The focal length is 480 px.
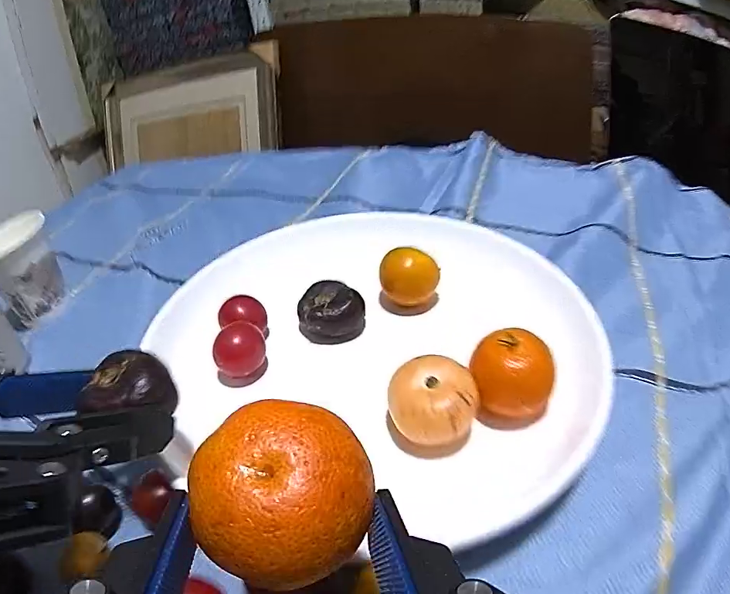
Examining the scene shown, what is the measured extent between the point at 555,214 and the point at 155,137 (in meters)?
1.313

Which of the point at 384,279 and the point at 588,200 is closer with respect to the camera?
the point at 384,279

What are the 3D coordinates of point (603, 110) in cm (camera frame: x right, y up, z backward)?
(60.6, 48.1, -102.2)

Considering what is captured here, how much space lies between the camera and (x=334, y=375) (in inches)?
10.31

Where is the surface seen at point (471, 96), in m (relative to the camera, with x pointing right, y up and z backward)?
(0.283, 0.513, -1.118)

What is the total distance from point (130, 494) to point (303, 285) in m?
0.181

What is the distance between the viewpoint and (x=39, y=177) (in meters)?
1.225

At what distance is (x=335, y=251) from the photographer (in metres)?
0.343

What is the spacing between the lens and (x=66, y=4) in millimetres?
1144

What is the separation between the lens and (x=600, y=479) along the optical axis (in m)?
0.201

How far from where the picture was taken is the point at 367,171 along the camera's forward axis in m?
0.510

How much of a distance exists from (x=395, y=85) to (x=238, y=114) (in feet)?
1.452

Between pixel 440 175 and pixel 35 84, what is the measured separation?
1385 millimetres

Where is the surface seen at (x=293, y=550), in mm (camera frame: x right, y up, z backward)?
(-14, -54, -90)

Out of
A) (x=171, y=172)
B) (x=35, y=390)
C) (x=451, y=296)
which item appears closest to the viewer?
(x=35, y=390)

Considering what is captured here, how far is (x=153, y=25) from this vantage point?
1301 mm

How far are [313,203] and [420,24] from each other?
2.876 ft

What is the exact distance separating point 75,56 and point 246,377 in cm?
158.3

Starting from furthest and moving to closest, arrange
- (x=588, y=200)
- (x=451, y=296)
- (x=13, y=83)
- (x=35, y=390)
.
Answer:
(x=13, y=83)
(x=588, y=200)
(x=451, y=296)
(x=35, y=390)

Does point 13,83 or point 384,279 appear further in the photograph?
point 13,83

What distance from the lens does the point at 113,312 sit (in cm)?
34.1

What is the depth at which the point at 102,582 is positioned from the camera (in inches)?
2.41

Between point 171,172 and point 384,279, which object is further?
point 171,172
